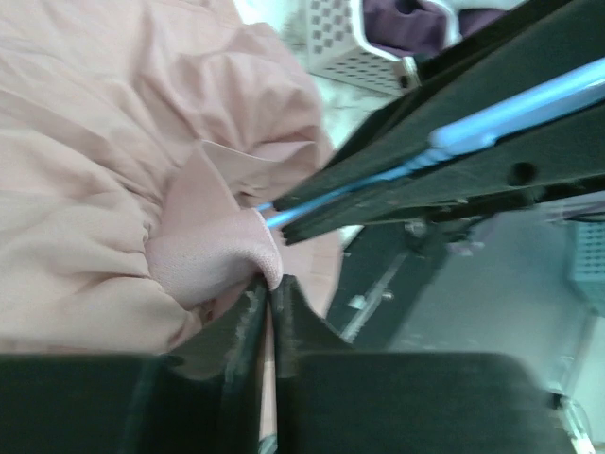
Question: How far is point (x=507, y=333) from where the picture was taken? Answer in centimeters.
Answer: 63.9

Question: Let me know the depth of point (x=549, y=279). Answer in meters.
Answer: 0.752

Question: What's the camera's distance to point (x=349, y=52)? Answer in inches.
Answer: 14.2

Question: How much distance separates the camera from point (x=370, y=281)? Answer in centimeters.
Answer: 45.2

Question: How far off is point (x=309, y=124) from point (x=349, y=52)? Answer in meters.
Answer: 0.125

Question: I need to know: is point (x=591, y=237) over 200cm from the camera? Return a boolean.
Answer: false

